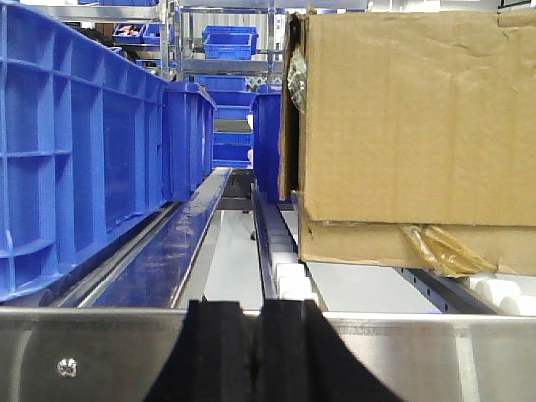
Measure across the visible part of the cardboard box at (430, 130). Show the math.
Real size ~ 19.0 cm
Opposite edges: (430, 13), (430, 268)
Size in pixels = 268 - 13 = 255 px
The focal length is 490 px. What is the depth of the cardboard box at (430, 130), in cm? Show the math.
Depth = focal length * real size / size in pixels = 490 * 19.0 / 255 = 36.5 cm
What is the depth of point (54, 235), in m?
0.303
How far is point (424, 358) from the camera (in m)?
0.240
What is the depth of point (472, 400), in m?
0.237
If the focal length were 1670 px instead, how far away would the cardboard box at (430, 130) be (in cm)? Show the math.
Depth = focal length * real size / size in pixels = 1670 * 19.0 / 255 = 124.4 cm
